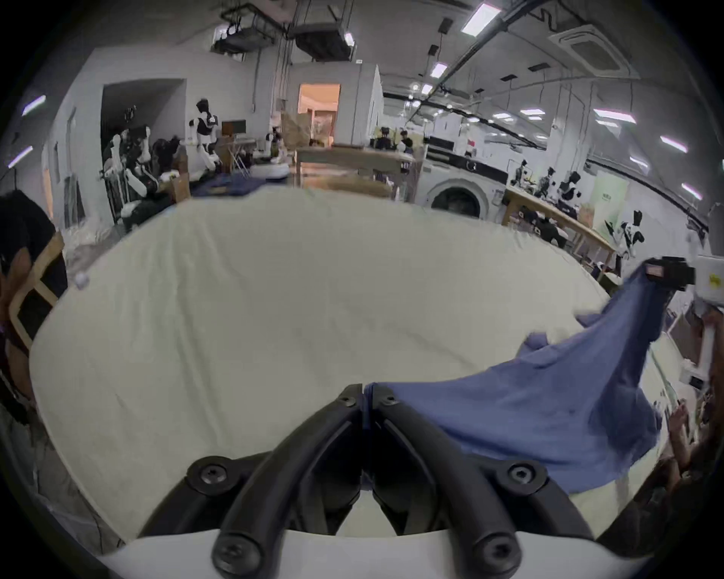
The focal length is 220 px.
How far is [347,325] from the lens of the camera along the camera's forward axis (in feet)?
0.98

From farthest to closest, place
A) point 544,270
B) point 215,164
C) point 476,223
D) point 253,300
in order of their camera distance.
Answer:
point 215,164 → point 476,223 → point 544,270 → point 253,300

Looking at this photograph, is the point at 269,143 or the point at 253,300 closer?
the point at 253,300

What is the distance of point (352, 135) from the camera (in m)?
4.83

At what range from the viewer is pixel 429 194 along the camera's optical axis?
1232 millimetres

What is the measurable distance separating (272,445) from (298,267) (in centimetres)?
29.8

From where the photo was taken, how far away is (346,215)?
63.5 cm

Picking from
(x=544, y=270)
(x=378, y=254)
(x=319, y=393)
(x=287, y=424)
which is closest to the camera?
(x=287, y=424)

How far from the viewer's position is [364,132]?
4784 mm

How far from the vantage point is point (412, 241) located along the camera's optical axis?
0.56 metres

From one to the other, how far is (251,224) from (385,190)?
1337mm

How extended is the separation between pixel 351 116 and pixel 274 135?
301.2cm

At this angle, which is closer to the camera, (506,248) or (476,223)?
(506,248)

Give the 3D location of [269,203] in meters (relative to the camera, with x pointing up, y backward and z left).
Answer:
(0.291, -0.654, 0.313)

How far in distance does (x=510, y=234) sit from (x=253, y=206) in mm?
1049

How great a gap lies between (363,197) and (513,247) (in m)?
0.64

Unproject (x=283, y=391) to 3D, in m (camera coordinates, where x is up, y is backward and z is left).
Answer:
(-0.111, -0.210, 0.086)

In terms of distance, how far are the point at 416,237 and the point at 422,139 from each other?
686.3 cm

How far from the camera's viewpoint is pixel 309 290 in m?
0.34

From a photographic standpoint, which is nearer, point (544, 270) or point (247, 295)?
point (247, 295)

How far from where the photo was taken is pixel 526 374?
20.2 centimetres

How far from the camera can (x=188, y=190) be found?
6.819ft

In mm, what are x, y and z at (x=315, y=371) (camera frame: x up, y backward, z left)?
(-96, -236, 54)
